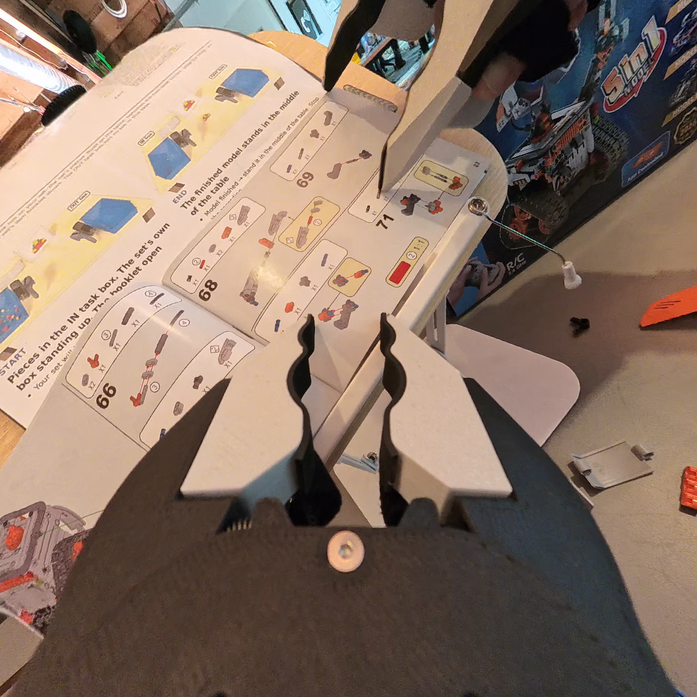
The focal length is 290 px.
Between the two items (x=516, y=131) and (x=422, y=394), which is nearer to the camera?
(x=422, y=394)

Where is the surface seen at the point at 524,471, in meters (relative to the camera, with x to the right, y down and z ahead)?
(0.040, 0.028, 0.066)

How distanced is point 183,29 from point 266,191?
7.33 inches

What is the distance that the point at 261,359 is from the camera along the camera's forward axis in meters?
0.10

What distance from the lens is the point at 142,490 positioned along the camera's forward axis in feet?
0.20

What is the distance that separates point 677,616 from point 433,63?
1.033 feet

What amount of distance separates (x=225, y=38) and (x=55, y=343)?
248mm

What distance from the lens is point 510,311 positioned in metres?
0.33

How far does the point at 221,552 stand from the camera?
0.05 meters

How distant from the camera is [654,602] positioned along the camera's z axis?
0.17 metres

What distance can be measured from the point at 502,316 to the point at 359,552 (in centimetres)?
33.6

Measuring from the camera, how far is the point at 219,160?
19.0 centimetres

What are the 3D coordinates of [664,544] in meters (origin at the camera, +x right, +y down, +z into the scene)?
(0.191, 0.118, 0.177)

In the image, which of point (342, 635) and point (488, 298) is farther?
point (488, 298)

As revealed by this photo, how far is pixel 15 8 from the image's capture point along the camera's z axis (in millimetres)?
2645

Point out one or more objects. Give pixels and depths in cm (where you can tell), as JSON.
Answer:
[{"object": "wire page clip", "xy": [571, 276]}, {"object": "larger printed sheet", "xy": [132, 150], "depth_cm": 19.3}, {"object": "open instruction booklet", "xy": [302, 234], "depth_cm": 17.5}, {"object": "dark blue toy box", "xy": [603, 132], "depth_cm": 28.0}]

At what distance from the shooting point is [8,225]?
18.1 centimetres

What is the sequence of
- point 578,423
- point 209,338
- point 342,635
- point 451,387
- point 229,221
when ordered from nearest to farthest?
point 342,635
point 451,387
point 209,338
point 229,221
point 578,423
